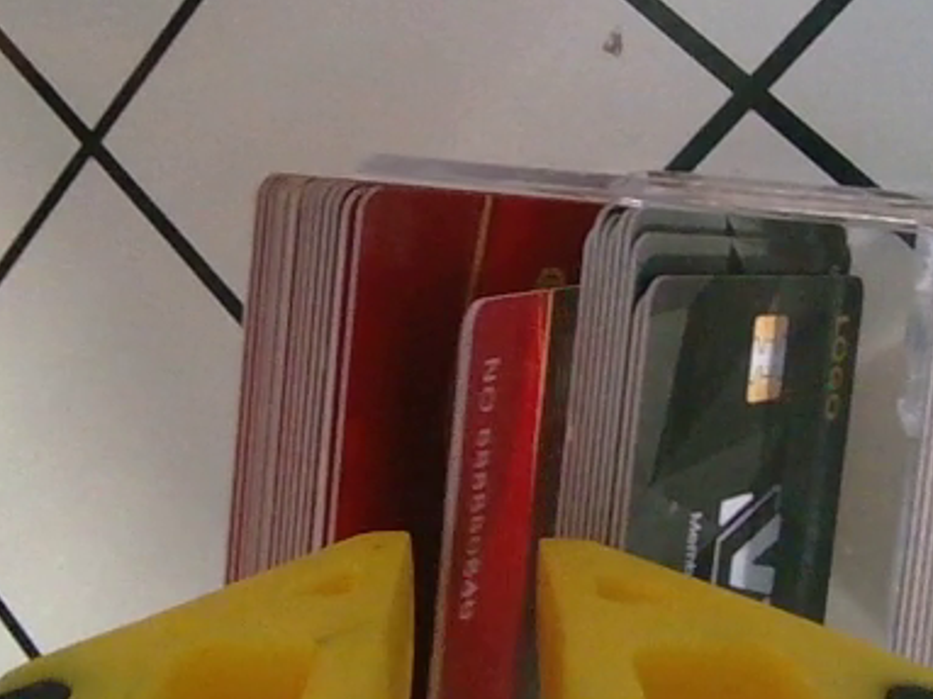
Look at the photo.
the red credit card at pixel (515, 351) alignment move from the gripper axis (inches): right 0.2, then up 0.5
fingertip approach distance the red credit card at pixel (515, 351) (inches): 0.8
